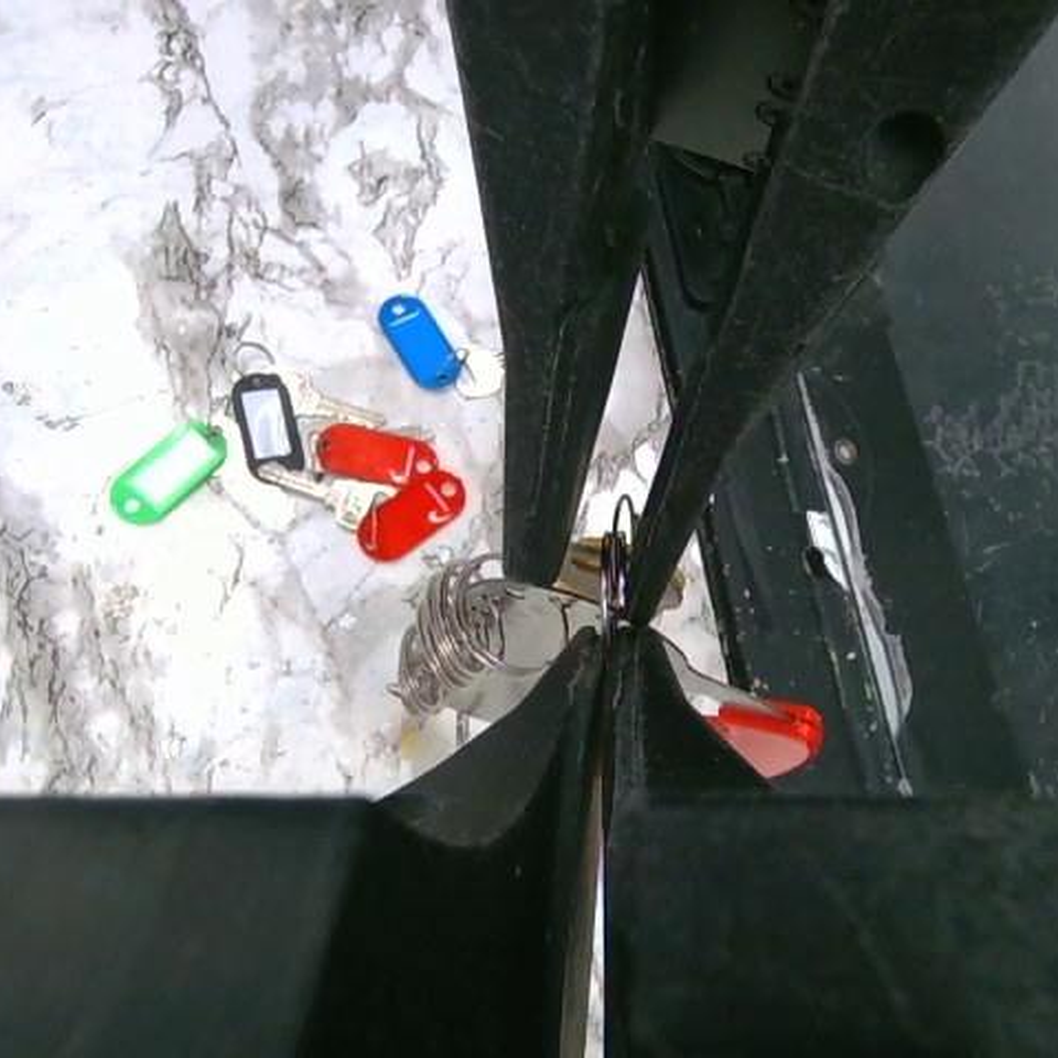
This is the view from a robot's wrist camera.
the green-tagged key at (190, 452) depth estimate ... 334 mm
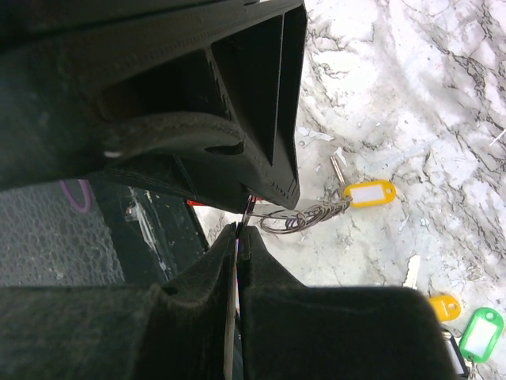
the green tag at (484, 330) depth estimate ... 261 mm
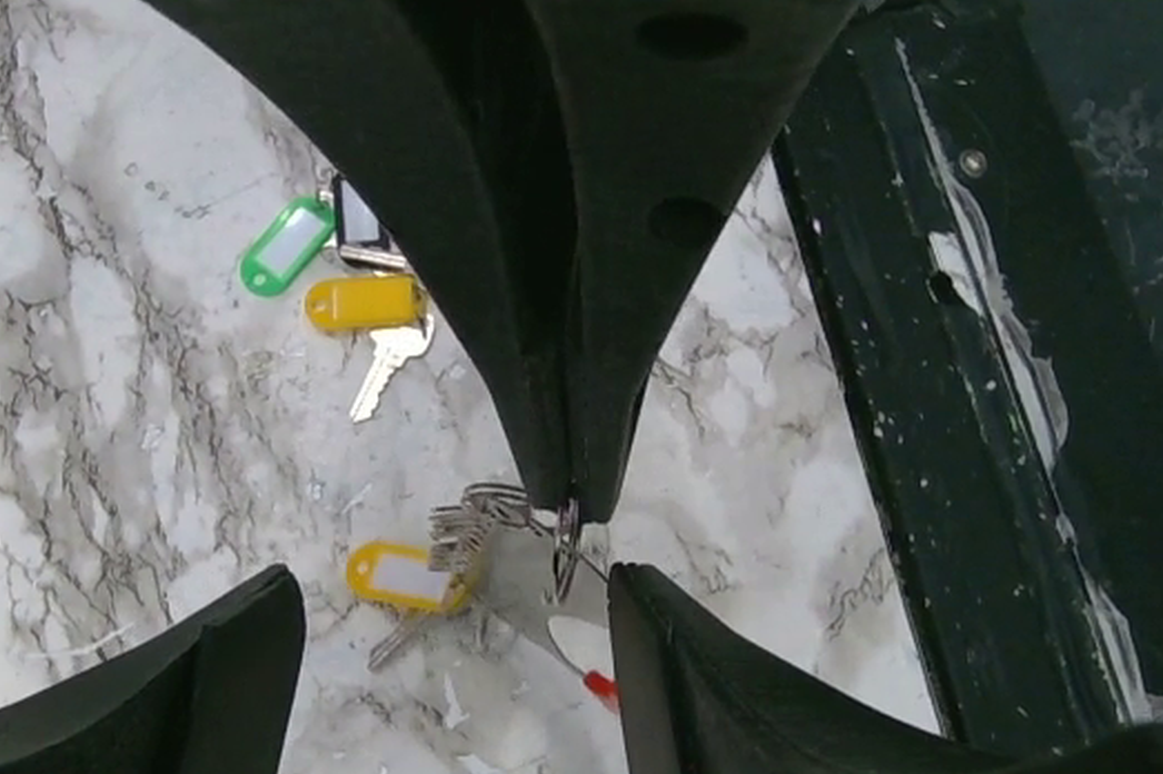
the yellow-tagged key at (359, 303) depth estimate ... 350 mm
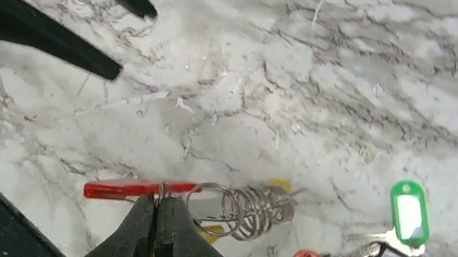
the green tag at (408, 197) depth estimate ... 313 mm
